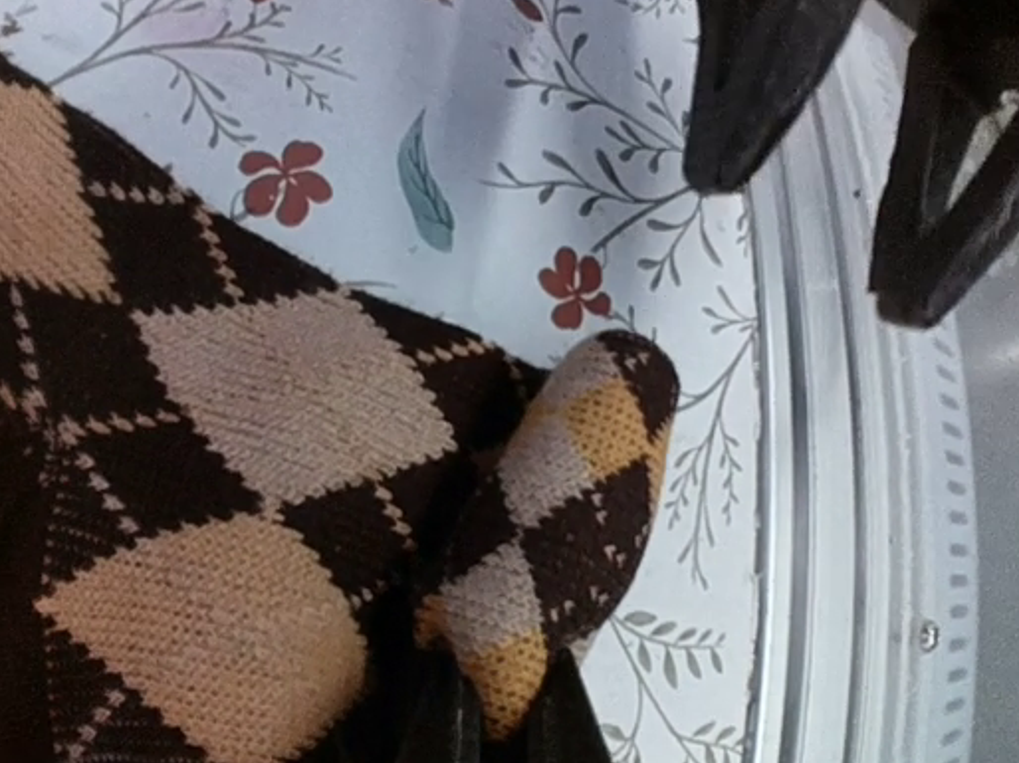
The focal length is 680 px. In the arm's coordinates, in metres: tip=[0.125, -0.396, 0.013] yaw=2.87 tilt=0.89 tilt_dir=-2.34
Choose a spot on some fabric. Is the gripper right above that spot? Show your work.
Fabric: at (153, 555)
Where the gripper would land: (460, 661)
Offset right in the image ≈ -0.051 m
Offset up in the image ≈ 0.018 m
Image right, in the arm's axes = (cos(yaw), sin(yaw)) = (cos(2.87), sin(2.87)) = (-0.963, 0.268)
Image up, in the arm's axes = (-sin(yaw), cos(yaw)) = (-0.268, -0.963)
Move = offset right * image right + offset up * image up = -0.051 * (-0.963, 0.268) + 0.018 * (-0.268, -0.963) = (0.044, -0.031) m
Goal = tip + move = (0.125, -0.396) + (0.044, -0.031) = (0.169, -0.427) m
Length of the move = sqrt(0.044^2 + (-0.031)^2) = 0.054 m
Lined up (within 0.02 m)? 0.054 >= 0.02, so no
